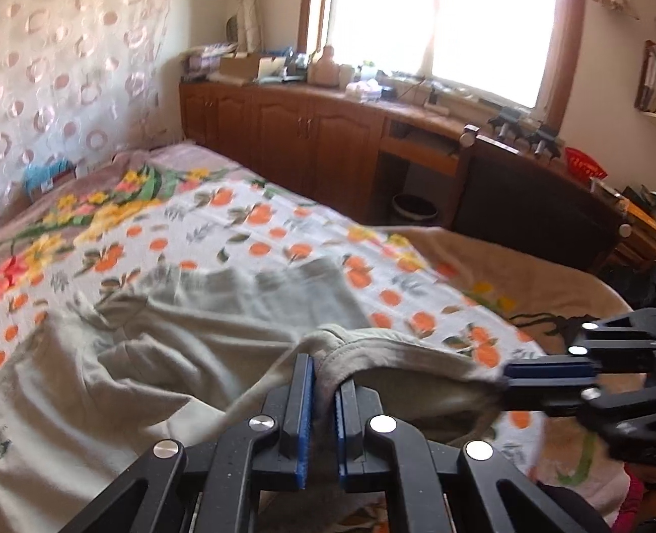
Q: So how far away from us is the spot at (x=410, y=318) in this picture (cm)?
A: 25.0 centimeters
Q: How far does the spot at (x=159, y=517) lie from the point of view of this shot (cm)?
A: 4.1 centimeters
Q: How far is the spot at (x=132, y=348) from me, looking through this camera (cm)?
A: 16.9 centimeters
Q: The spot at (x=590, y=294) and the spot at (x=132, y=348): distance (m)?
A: 0.804 meters
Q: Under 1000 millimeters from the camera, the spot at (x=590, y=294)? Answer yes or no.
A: yes
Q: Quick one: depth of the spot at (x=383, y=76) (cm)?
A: 133.0 centimeters
